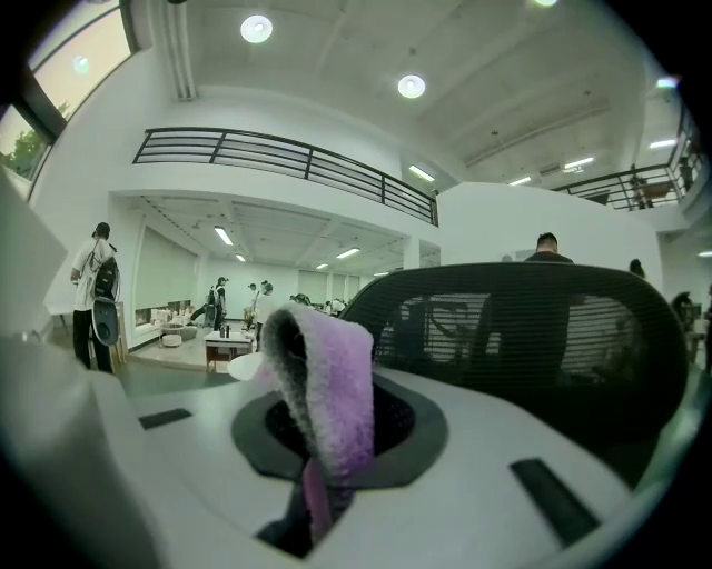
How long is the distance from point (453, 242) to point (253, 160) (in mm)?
3809

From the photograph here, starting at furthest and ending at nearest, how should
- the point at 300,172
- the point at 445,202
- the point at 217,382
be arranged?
the point at 445,202 → the point at 300,172 → the point at 217,382

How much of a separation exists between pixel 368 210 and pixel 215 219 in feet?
9.928

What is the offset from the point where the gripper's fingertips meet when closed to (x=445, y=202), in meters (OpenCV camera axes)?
(2.170, -1.856, 3.098)

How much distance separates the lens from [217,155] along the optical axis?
1.698 metres

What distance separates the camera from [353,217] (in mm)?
2477

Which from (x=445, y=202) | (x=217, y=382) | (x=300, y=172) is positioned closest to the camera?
(x=217, y=382)

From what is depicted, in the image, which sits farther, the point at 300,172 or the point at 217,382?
the point at 300,172

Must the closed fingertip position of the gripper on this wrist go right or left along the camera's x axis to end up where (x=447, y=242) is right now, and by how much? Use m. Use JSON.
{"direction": "right", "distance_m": 2.080}

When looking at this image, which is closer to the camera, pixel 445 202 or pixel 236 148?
pixel 236 148

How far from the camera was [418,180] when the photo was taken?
17.014 ft

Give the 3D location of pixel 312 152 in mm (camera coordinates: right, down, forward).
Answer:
(-596, -2186, 2345)

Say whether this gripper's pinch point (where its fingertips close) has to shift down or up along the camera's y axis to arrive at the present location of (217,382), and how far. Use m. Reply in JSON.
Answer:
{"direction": "down", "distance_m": 1.042}

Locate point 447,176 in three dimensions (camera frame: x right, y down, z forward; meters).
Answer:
(2.930, -3.172, 4.004)

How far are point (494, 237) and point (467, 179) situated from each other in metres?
3.902

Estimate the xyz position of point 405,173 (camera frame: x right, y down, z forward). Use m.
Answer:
(1.938, -3.714, 4.902)

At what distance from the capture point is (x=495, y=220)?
7.210 feet

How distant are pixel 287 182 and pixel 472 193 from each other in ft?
10.914

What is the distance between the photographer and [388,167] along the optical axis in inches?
125.14

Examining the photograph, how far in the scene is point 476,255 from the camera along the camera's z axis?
8.275 feet

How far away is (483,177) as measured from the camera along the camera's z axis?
4.632 m

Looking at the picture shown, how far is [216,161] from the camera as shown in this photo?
1.733 meters

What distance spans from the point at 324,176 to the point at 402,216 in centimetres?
154.7

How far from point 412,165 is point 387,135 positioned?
1.957 m

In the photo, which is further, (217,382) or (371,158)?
(371,158)

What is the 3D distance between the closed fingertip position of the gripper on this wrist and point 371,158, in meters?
3.948

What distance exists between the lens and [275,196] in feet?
6.484
